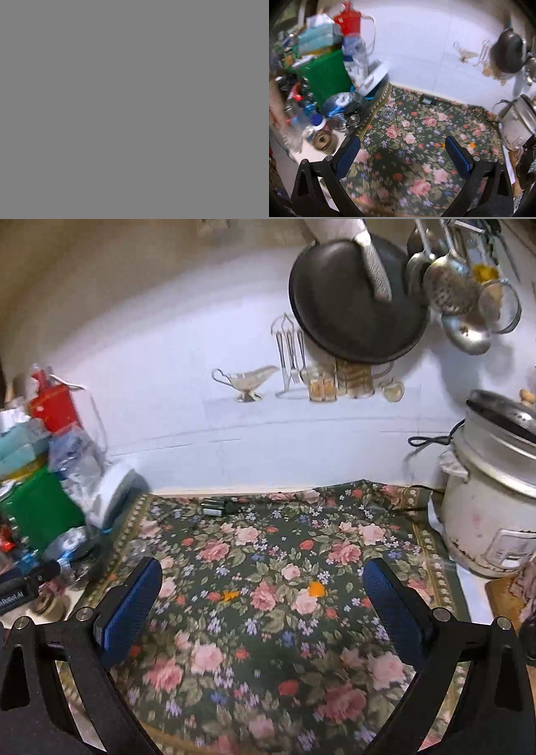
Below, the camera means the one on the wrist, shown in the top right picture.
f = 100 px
how far between pixel 426,183 and the floral cloth seen at 419,133
A) 18 cm B) 9 cm
A
Quick one: pixel 444,190 or pixel 411,53, which is farther out from the camera?
A) pixel 444,190 B) pixel 411,53
B
Do you think pixel 363,84 or pixel 426,183 is closer to the camera?
A) pixel 363,84 B) pixel 426,183
B
For my depth test, please say which of pixel 382,68 and pixel 463,153 is the farther object.
A) pixel 382,68 B) pixel 463,153
A
Is the floral cloth seen at 419,133 farther from the camera than pixel 407,97, or is it the other way around?
A) the floral cloth seen at 419,133 B) pixel 407,97
B
how far is it pixel 411,53 to pixel 407,97
A) 46 cm B) 22 cm C) 10 cm D) 99 cm
B
Give me the direct distance from pixel 444,190 to pixel 382,68.
A) 26 cm B) 8 cm C) 14 cm D) 48 cm
D
